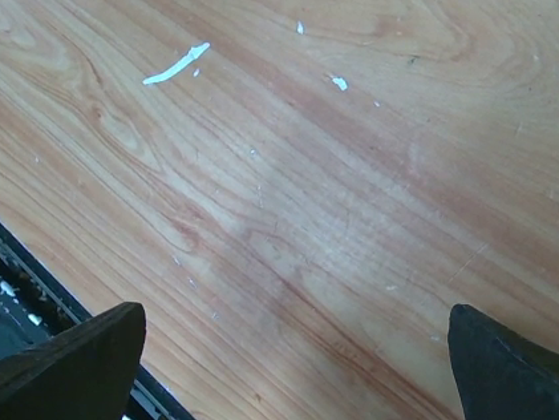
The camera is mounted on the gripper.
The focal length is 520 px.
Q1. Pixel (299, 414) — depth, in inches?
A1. 7.1 inches

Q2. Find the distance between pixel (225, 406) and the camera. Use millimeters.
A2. 195 millimeters

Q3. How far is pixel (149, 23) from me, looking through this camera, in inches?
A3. 8.7 inches

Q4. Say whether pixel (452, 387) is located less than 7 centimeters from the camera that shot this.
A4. nope

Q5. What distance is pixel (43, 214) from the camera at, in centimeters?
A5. 24.5 centimeters

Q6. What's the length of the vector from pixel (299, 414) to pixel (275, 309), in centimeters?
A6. 3.9 centimeters

